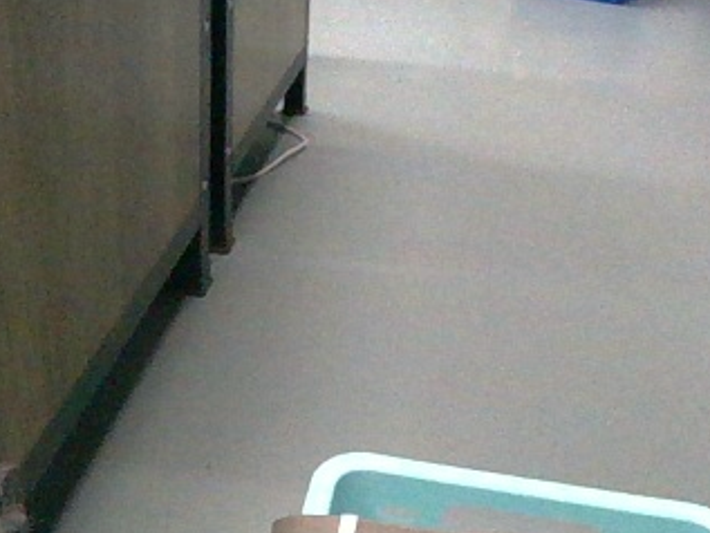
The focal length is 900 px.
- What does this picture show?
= It shows a pale grey floor with brown wood-look furniture panels in dark frames on the left, a light-coloured cable beside them, and part of a teal container with a pale rim at the bottom.
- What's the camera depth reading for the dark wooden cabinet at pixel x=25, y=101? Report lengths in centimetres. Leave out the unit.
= 62.1
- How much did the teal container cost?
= The photo can't show what it cost.
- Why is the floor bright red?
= It isn't red; it's pale grey.
